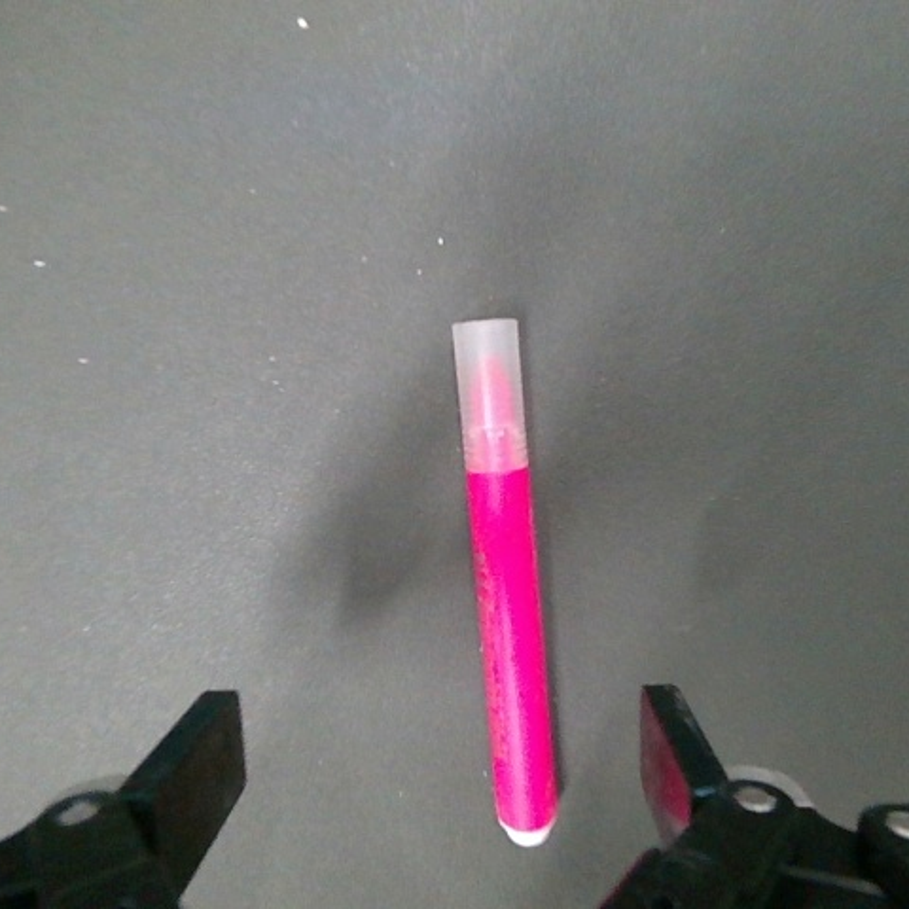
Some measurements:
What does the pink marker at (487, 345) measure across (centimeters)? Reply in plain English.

To fit around the pink marker at (487, 345), the fingers should spread 1.5 cm.

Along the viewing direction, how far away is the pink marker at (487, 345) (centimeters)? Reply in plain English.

The depth of the pink marker at (487, 345) is 17.6 cm.

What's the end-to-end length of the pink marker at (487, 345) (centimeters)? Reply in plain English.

The length of the pink marker at (487, 345) is about 13.8 cm.

